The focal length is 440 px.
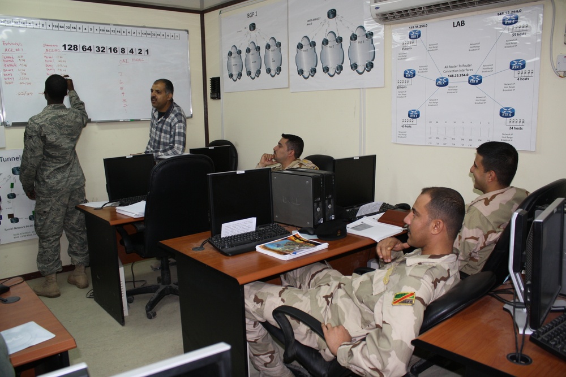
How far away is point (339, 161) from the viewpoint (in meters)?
2.97

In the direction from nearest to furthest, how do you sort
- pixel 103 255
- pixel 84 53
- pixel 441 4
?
pixel 441 4, pixel 103 255, pixel 84 53

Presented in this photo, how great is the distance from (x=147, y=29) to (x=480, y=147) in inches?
140

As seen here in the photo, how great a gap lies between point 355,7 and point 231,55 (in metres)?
1.70

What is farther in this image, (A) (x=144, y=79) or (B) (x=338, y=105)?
(A) (x=144, y=79)

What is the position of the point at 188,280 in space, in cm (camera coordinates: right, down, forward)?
(-50, 49, 236)

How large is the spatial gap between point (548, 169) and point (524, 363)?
1.68 m

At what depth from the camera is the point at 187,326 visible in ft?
8.09

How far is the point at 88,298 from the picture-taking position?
364cm

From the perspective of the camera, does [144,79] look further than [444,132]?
Yes

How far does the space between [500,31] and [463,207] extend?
1.47m

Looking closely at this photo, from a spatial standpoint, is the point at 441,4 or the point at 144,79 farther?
the point at 144,79

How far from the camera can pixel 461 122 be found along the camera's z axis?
9.52 feet

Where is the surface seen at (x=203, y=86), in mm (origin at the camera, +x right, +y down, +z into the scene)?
(-915, -1179, 5066)

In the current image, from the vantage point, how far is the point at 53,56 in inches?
159

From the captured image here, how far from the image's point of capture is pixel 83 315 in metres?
3.33

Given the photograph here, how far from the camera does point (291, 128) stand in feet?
13.5

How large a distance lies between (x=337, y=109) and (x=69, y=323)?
2.63 metres

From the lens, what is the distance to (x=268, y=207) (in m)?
2.57

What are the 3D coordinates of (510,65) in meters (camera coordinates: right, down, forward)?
(1.36, -0.74, 2.63)

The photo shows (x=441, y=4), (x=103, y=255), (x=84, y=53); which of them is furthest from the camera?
(x=84, y=53)

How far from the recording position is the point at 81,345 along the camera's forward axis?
291 centimetres

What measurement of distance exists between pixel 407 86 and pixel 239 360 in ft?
7.13
